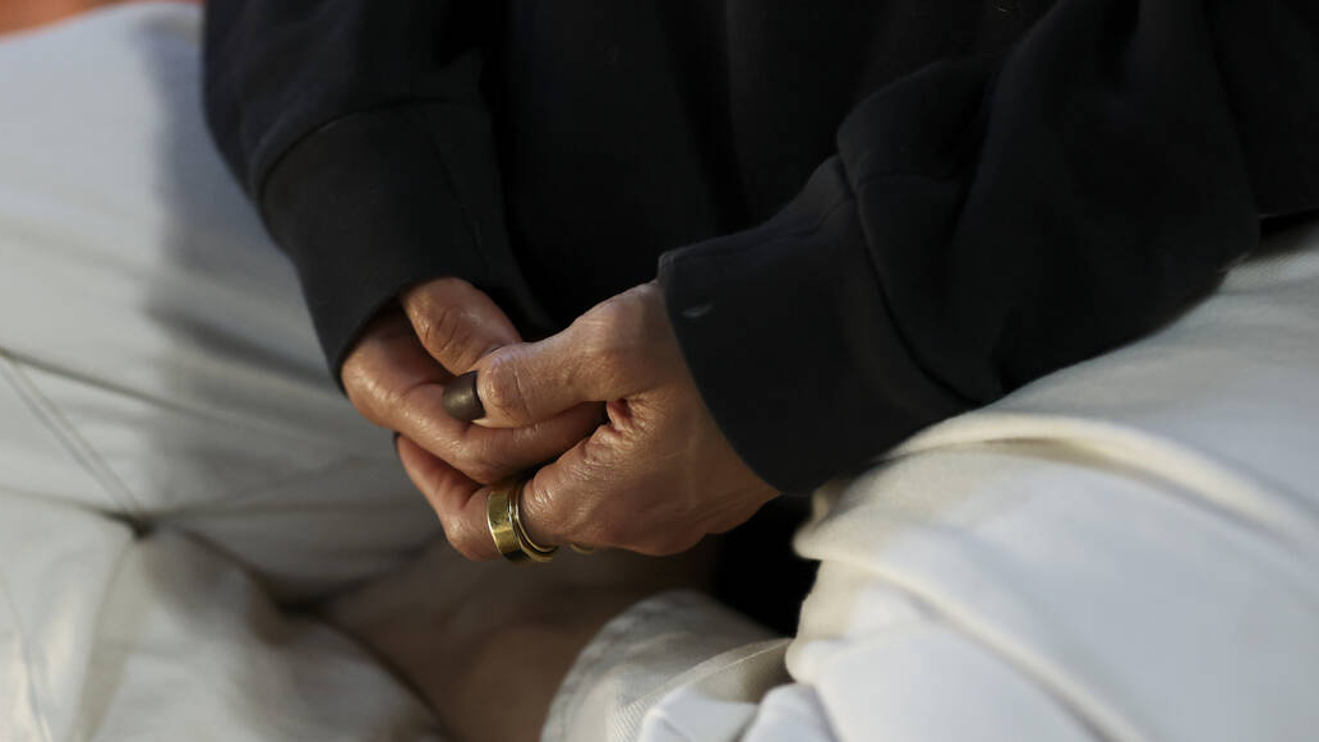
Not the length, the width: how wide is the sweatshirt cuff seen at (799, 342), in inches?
3.0

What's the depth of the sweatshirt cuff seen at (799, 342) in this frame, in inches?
19.3

